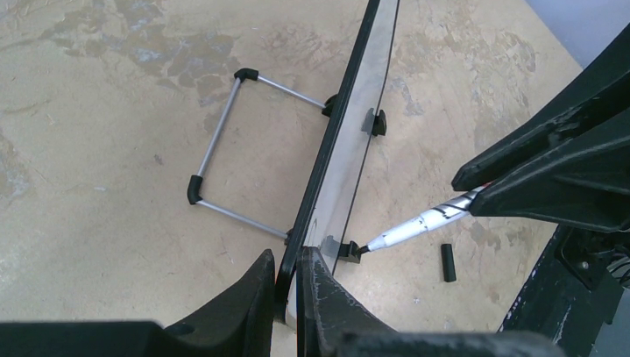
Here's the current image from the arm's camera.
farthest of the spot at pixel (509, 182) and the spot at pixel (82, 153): The spot at pixel (82, 153).
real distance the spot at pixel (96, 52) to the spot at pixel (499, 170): 35.4 cm.
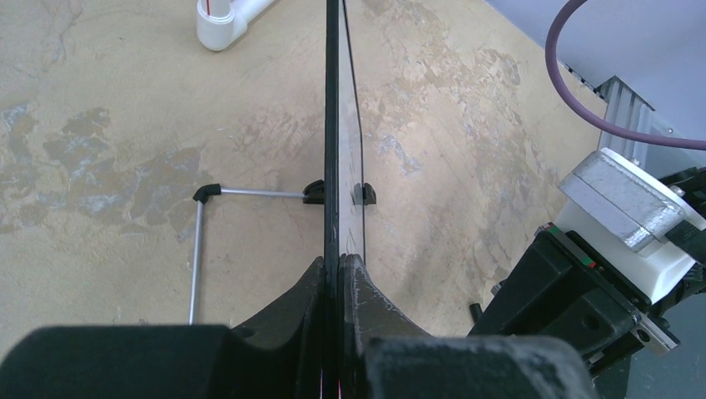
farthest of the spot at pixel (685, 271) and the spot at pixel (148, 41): The spot at pixel (148, 41).
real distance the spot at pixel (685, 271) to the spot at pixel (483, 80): 40.5 cm.
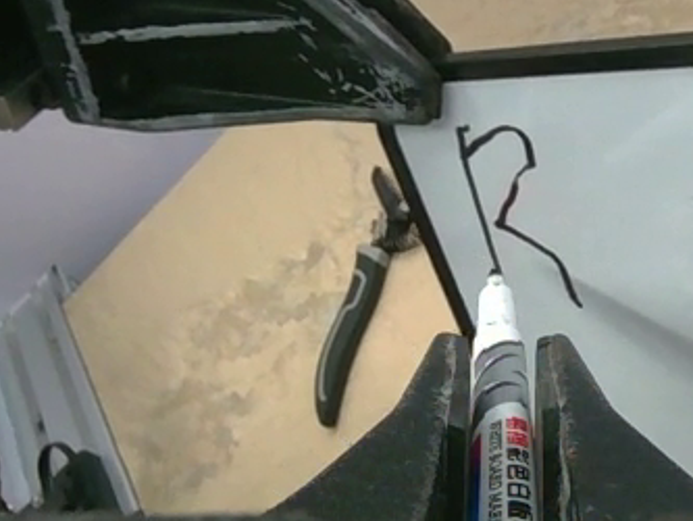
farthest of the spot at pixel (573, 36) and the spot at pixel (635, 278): The spot at pixel (573, 36).
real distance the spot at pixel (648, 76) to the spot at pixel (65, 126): 56.1 cm.
